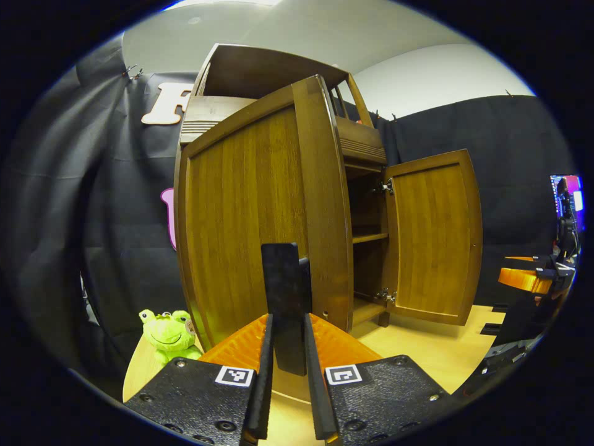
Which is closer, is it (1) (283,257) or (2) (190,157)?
(1) (283,257)

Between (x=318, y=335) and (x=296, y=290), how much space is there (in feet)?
0.124

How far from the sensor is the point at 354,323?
49.3 cm

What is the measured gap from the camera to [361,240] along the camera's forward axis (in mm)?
470

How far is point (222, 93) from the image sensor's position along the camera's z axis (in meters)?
0.635

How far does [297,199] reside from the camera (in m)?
0.165

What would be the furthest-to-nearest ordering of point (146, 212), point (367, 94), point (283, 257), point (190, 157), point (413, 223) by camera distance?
1. point (367, 94)
2. point (146, 212)
3. point (413, 223)
4. point (190, 157)
5. point (283, 257)

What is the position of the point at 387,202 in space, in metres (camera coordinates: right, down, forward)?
(0.265, -0.070, 0.538)

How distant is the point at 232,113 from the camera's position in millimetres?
332

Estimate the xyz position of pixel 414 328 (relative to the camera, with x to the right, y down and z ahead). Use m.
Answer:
(0.392, 0.387, 0.477)

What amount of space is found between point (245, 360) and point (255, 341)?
21 millimetres

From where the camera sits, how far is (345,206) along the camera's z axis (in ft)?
0.487

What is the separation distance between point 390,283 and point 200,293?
0.523 metres

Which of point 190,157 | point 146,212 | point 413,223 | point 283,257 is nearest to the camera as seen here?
point 283,257

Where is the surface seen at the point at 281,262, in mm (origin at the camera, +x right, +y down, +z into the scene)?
(-10, 30, 126)

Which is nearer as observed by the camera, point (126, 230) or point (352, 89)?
point (126, 230)

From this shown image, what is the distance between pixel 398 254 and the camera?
0.509 m

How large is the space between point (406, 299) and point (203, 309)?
53.6cm

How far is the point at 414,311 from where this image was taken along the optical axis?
0.453 meters

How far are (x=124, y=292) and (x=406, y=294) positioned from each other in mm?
937

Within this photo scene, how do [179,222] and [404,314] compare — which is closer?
[179,222]

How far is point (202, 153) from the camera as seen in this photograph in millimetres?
253

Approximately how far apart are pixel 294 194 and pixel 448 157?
0.453 meters
